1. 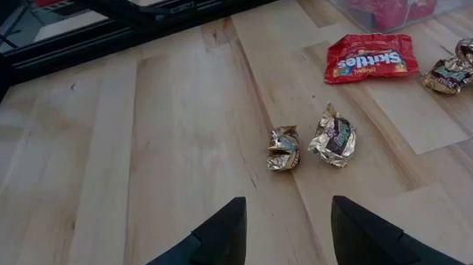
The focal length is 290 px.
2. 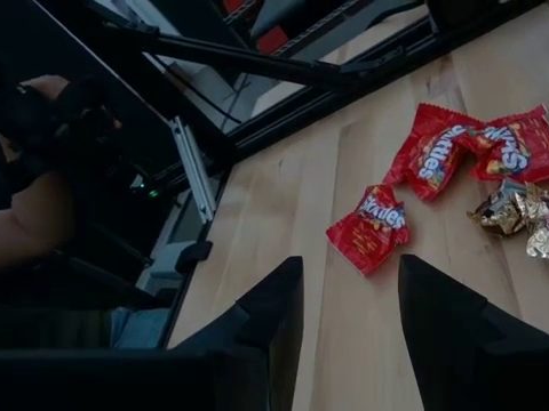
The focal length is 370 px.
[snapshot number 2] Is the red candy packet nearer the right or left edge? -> Right
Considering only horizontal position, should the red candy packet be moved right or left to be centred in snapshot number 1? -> Left
